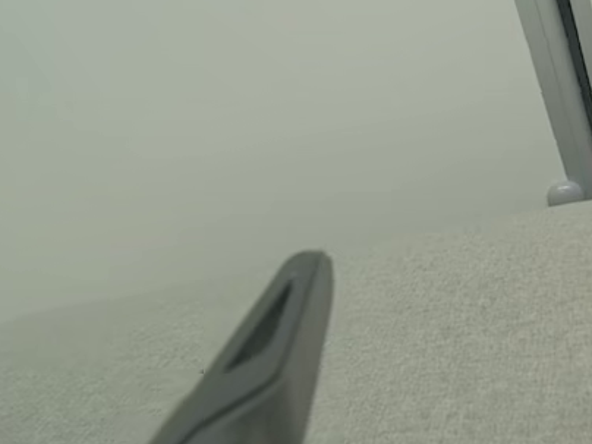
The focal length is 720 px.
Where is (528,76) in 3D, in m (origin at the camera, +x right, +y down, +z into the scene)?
(0.216, -0.139, 0.650)

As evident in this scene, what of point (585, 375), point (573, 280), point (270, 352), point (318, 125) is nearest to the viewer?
point (270, 352)

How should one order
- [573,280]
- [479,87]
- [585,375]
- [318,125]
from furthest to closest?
1. [318,125]
2. [479,87]
3. [573,280]
4. [585,375]

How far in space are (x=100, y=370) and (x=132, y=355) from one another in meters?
0.02

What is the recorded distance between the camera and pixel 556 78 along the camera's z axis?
642 millimetres

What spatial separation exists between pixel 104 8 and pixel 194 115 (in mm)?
135

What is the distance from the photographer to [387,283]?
0.41m

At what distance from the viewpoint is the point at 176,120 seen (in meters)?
0.84

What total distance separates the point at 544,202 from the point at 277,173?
0.30 metres

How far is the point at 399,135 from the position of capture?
736mm

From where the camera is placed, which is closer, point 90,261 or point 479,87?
point 479,87

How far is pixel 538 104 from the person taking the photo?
659 mm

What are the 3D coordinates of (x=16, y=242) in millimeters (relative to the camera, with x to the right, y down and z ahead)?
(-354, 28, 1050)

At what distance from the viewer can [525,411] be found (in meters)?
0.26

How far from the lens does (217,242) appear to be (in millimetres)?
911

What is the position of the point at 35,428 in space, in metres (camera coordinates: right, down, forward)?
(-0.137, 0.112, 0.428)

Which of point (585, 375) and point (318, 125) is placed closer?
point (585, 375)

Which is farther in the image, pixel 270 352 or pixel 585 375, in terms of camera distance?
pixel 585 375

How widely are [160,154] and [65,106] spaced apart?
11.9 cm

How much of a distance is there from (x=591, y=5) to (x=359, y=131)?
26.7 cm

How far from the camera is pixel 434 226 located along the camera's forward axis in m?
0.77

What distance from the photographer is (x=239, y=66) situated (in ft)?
2.53
